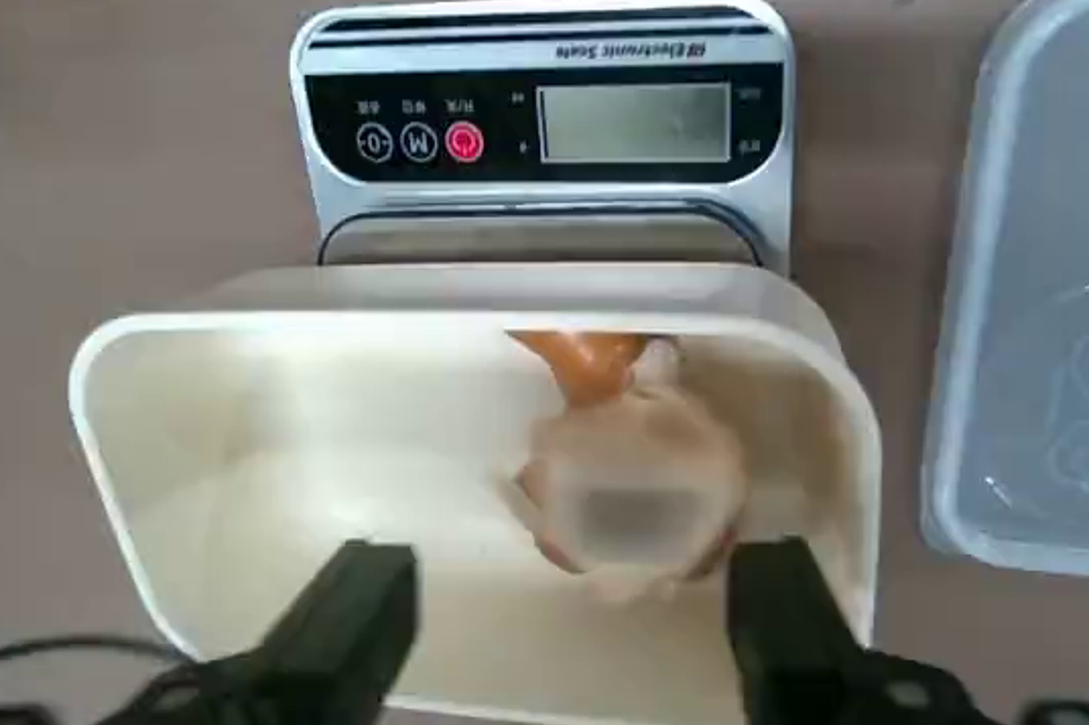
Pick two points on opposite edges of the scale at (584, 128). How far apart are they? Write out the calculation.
True size ≈ 14.7 cm
Edges: (301, 130), (793, 130)
Size in pixels = 793 − 301 = 492 px
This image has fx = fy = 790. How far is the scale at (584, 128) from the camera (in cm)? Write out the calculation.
Depth = focal length × true size ÷ size in pixels = 790 × 14.7 ÷ 492 = 23.6 cm
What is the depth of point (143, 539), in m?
0.214
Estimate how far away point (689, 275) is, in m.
0.193
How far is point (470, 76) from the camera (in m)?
0.224
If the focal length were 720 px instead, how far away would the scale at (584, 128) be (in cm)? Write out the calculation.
Depth = focal length × true size ÷ size in pixels = 720 × 14.7 ÷ 492 = 21.5 cm
